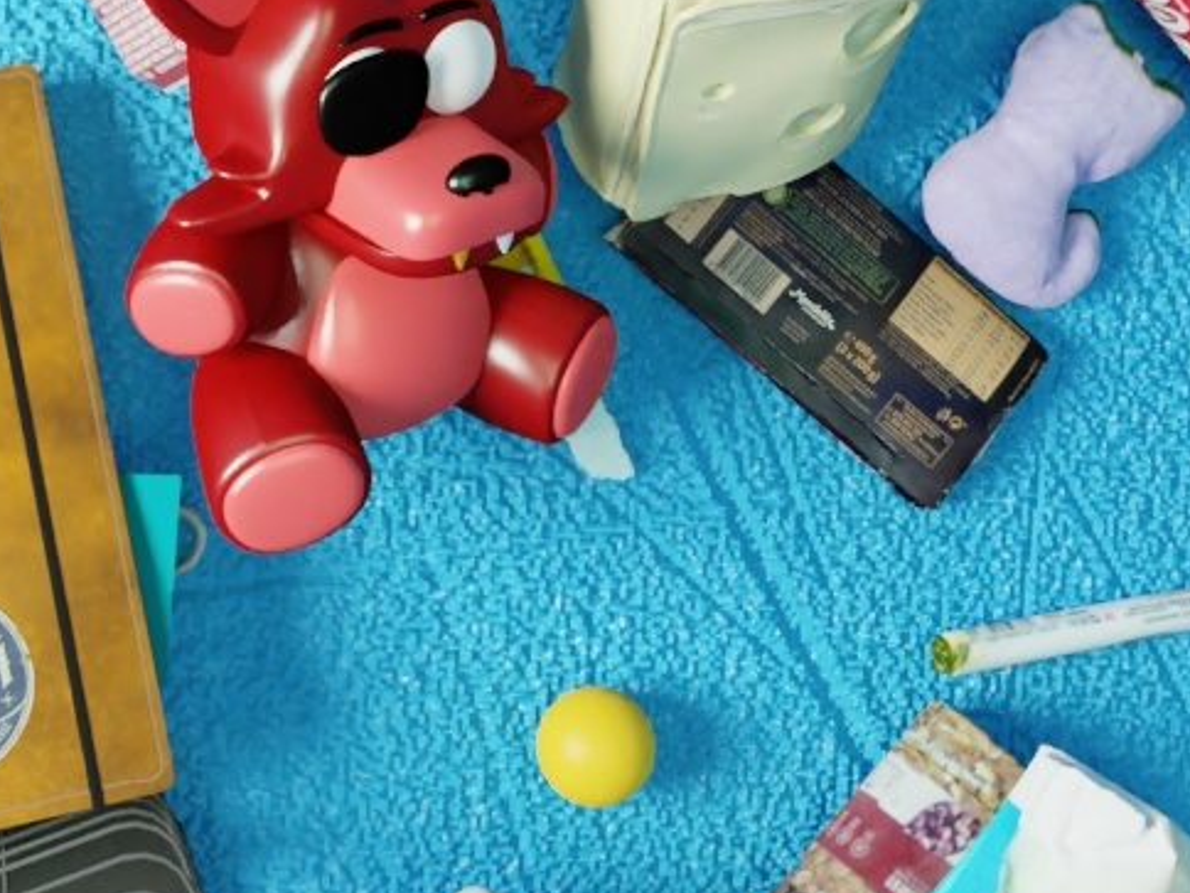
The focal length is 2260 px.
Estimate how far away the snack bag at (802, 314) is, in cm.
78.8
